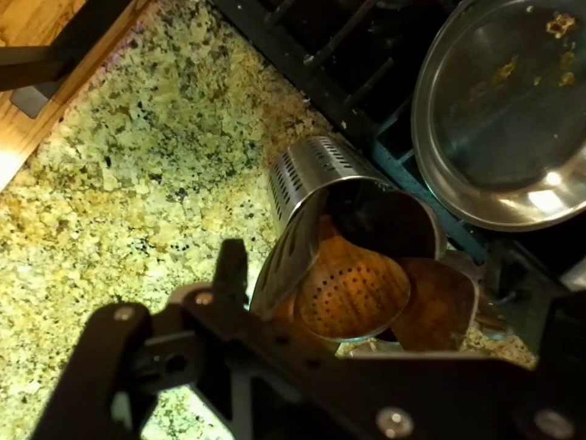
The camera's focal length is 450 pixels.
3D dist pixel (173, 178) to pixel (560, 201) ... 0.45 m
camera-to-pixel (10, 316) distance ... 0.56 m
pixel (478, 99) camera distance ... 0.51 m
pixel (46, 22)-pixel (107, 237) closer to camera ... Pixel (107, 237)
Distance (pixel (107, 237), pixel (46, 22)) ... 1.01 m
pixel (173, 178) distance to camera ... 0.52 m
direct distance pixel (41, 24)–pixel (10, 316) ... 1.01 m
